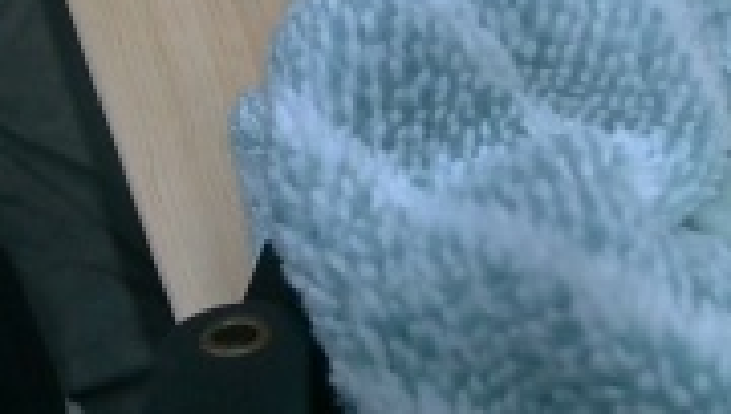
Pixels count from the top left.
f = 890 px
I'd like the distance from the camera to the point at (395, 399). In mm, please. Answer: 78 mm.
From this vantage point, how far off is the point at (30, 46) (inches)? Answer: 12.7 in.
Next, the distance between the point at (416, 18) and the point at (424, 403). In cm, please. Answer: 3.4 cm.
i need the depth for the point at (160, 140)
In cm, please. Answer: 20.6 cm.
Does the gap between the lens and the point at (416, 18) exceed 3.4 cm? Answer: Yep.
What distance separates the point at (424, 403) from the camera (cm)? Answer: 7.7 cm.
